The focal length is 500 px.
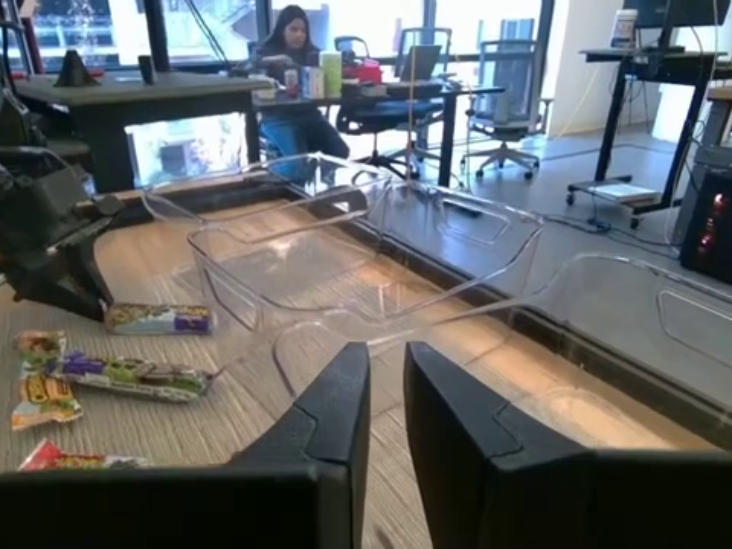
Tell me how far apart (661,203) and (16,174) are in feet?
11.070

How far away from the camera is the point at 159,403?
13.88 inches

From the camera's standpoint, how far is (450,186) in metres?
3.617

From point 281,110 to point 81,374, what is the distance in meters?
2.296

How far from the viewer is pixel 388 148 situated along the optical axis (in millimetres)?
3965

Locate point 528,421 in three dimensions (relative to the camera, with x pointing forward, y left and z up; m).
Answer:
(0.069, -0.022, -0.020)

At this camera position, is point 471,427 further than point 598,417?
No

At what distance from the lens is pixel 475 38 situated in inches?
149.53

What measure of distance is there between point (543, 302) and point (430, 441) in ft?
1.376

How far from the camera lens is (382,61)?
3017mm

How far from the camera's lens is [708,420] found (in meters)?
0.344

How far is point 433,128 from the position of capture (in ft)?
12.021

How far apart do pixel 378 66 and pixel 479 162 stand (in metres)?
1.388

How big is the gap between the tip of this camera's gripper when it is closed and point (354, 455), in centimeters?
4.4

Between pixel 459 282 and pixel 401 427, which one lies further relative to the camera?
pixel 459 282

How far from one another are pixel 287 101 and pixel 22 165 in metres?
2.188

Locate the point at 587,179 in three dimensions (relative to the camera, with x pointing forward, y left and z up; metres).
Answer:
(3.788, -1.653, 0.713)

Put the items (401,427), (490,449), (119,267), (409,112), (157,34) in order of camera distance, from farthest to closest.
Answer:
(409,112) > (157,34) > (119,267) > (401,427) > (490,449)

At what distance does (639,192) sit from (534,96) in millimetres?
1156

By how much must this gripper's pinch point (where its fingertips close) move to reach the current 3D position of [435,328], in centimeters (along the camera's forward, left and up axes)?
(34.4, -5.8, -3.0)

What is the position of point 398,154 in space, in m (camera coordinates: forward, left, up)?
(3.954, -0.254, 0.949)

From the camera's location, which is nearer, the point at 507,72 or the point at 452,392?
the point at 452,392

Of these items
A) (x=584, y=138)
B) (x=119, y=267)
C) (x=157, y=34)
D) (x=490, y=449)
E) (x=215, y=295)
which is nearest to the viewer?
(x=490, y=449)

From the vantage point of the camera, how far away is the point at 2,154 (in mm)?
377

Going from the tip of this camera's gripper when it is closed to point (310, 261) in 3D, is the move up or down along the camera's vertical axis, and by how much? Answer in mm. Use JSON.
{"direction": "up", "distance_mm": 34}

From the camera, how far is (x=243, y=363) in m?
0.398

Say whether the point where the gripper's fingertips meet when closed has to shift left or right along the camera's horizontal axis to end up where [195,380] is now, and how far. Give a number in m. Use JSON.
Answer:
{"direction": "left", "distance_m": 0.132}
